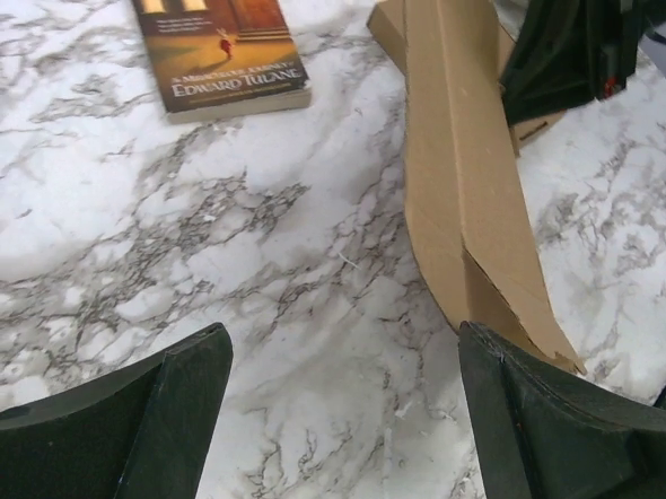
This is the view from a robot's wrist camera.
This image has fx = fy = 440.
left/right distance from the fingertips to the book
[centimetres]

11.5 cm left.

By how much should the gripper move forward to bring its tips level with the book, in centimetres?

About 32.0 cm.

